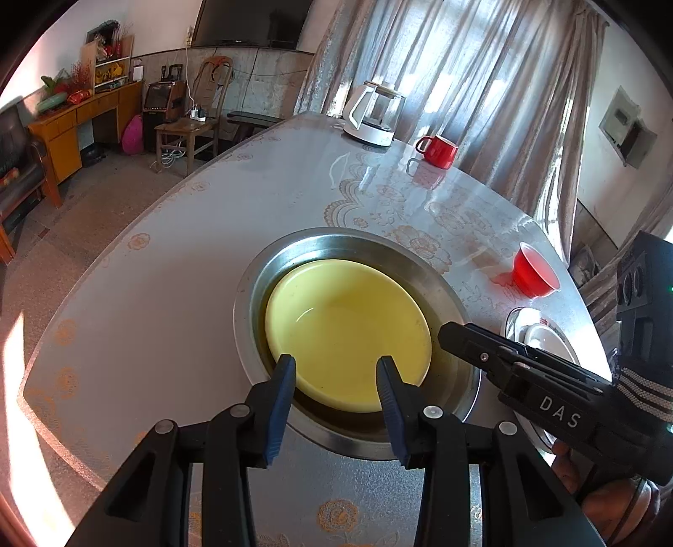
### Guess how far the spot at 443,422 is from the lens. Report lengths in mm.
70 millimetres

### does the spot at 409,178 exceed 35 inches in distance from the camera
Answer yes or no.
No

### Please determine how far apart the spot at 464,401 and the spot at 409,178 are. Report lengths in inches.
19.0 inches

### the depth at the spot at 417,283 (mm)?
212 millimetres

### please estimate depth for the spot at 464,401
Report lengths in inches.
5.6 inches

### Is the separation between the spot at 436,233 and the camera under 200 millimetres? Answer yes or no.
No

